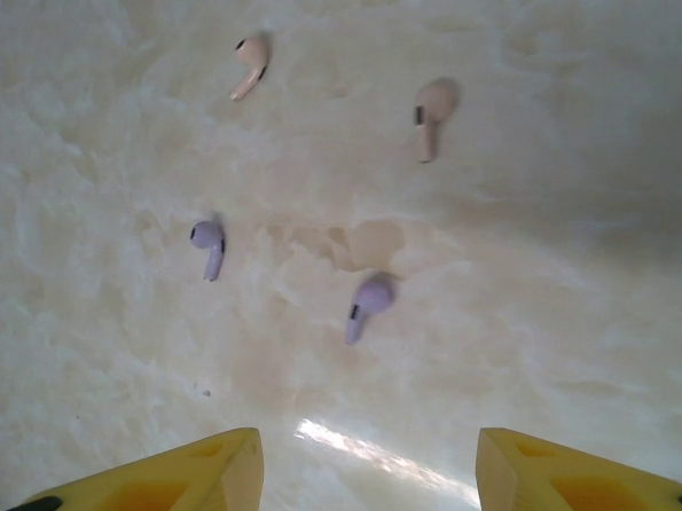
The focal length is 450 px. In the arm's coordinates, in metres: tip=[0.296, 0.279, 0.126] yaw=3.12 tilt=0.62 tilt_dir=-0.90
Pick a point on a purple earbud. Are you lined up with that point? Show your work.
Purple earbud: at (373, 297)
Going straight down, the gripper lands at: (476, 363)
Gap right in the image ≈ -0.046 m
Gap up in the image ≈ 0.029 m
Image right, in the arm's axes = (cos(yaw), sin(yaw)) = (cos(3.12), sin(3.12)) = (-1.000, 0.022)
Image up, in the arm's axes = (-sin(yaw), cos(yaw)) = (-0.022, -1.000)
Move = gap right × image right + gap up × image up = -0.046 × (-1.000, 0.022) + 0.029 × (-0.022, -1.000) = (0.045, -0.030) m
Goal = tip + move = (0.296, 0.279) + (0.045, -0.030) = (0.341, 0.249) m
Length of the move = √(0.045² + (-0.030)²) = 0.054 m
Lined up (within 0.02 m)? 0.054 ≥ 0.02, so no
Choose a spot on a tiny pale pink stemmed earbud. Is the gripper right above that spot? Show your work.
Tiny pale pink stemmed earbud: at (437, 97)
Going straight down, the gripper lands at: (476, 363)
Gap right in the image ≈ -0.015 m
Gap up in the image ≈ 0.116 m
Image right, in the arm's axes = (cos(yaw), sin(yaw)) = (cos(3.12), sin(3.12)) = (-1.000, 0.022)
Image up, in the arm's axes = (-sin(yaw), cos(yaw)) = (-0.022, -1.000)
Move = gap right × image right + gap up × image up = -0.015 × (-1.000, 0.022) + 0.116 × (-0.022, -1.000) = (0.012, -0.116) m
Goal = tip + move = (0.296, 0.279) + (0.012, -0.116) = (0.308, 0.163) m
Length of the move = √(0.012² + (-0.116)²) = 0.117 m
Lined up (within 0.02 m)? 0.117 ≥ 0.02, so no
